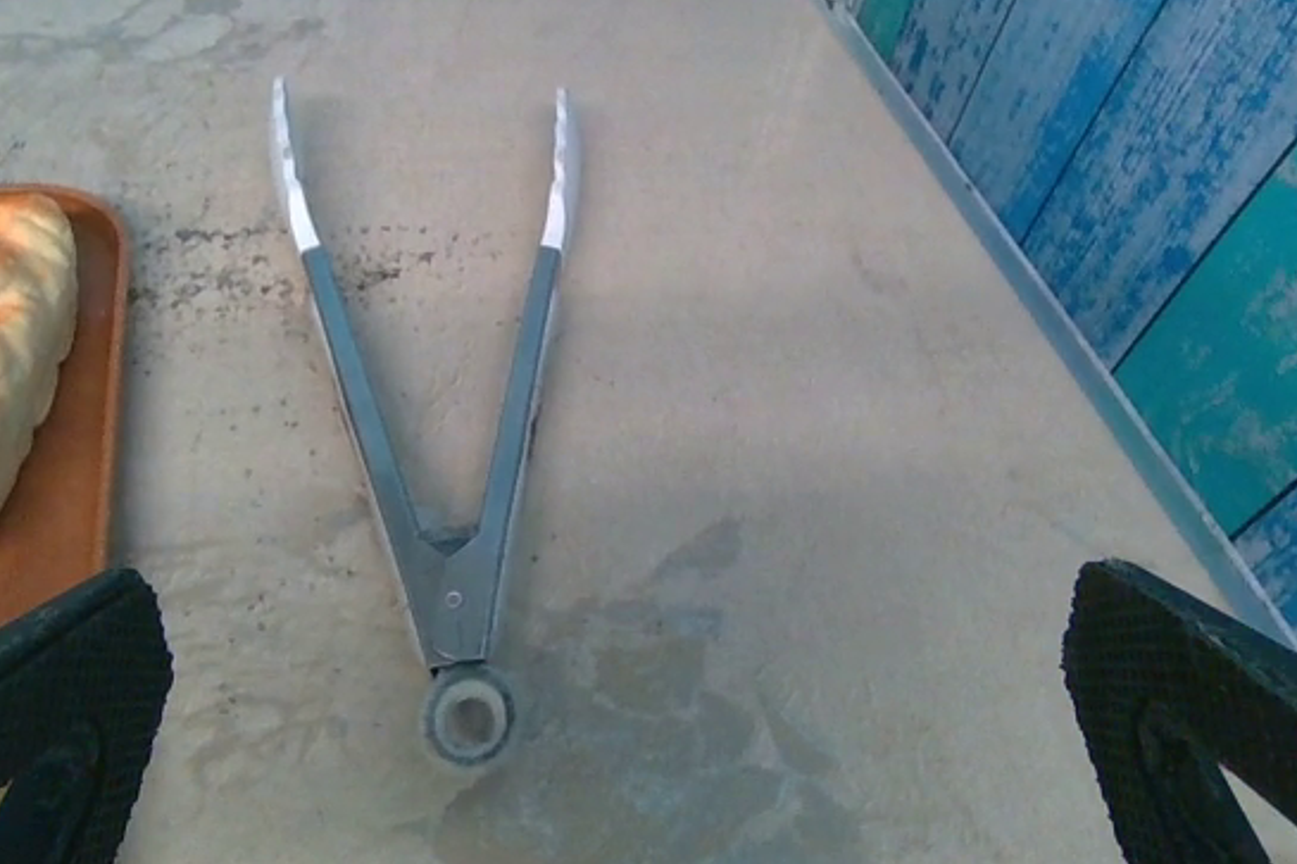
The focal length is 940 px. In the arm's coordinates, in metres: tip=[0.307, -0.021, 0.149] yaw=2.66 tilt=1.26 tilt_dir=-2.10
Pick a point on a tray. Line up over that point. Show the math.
Tray: pixel (65, 541)
Going straight down, the gripper lands: below the picture
Offset right in the picture ≈ -0.121 m
Offset up in the picture ≈ 0.077 m
Picture right, in the arm's axes = (cos(yaw), sin(yaw)) = (cos(2.66), sin(2.66)) = (-0.886, 0.463)
Picture up, in the arm's axes = (-sin(yaw), cos(yaw)) = (-0.463, -0.886)
Move = offset right × picture right + offset up × picture up = -0.121 × (-0.886, 0.463) + 0.077 × (-0.463, -0.886) = (0.072, -0.124) m
Goal = tip + move = (0.307, -0.021) + (0.072, -0.124) = (0.379, -0.145) m
Length of the move = √(0.072² + (-0.124)²) = 0.143 m
Lined up before the move (within 0.02 m)? 0.143 ≥ 0.02, so no
